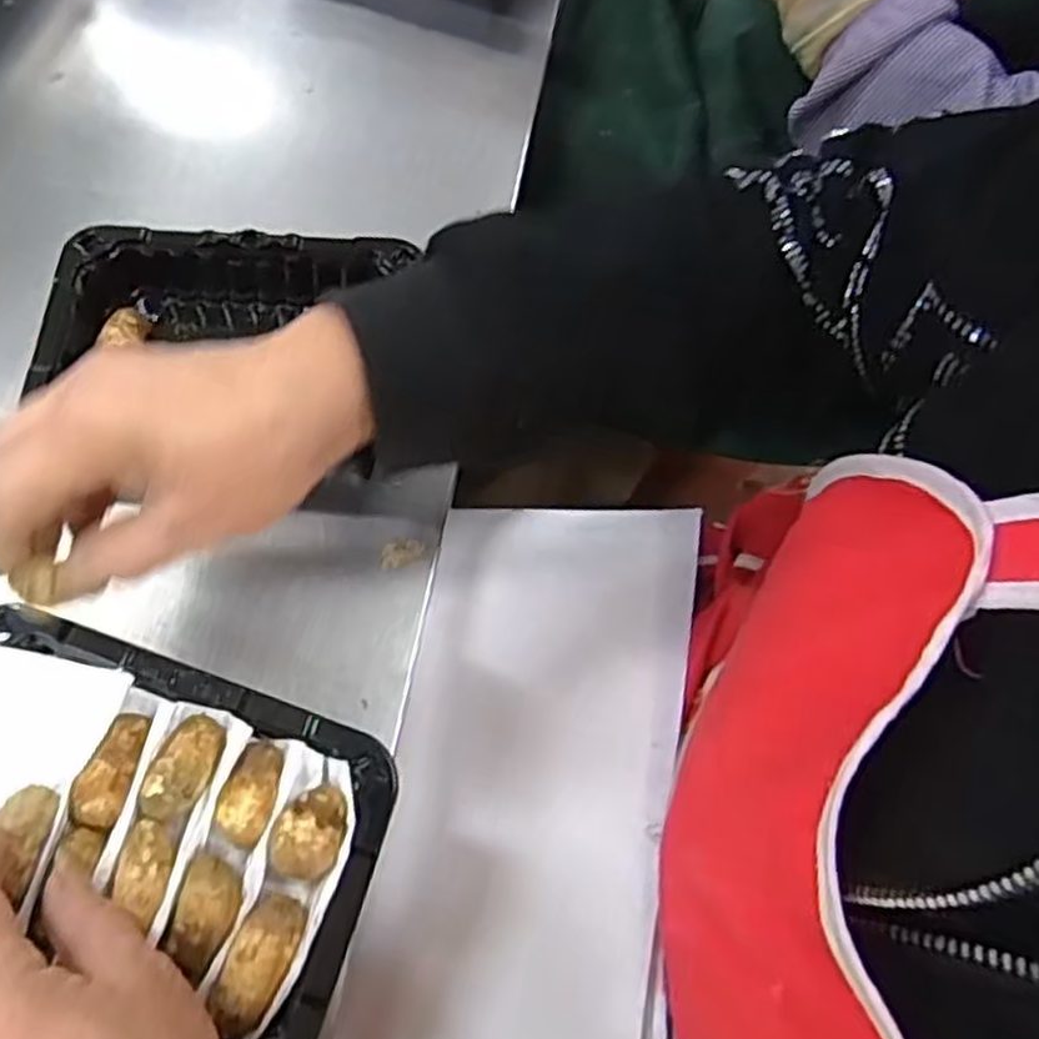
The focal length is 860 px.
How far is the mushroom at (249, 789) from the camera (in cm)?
32.0
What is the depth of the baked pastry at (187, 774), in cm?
31.9
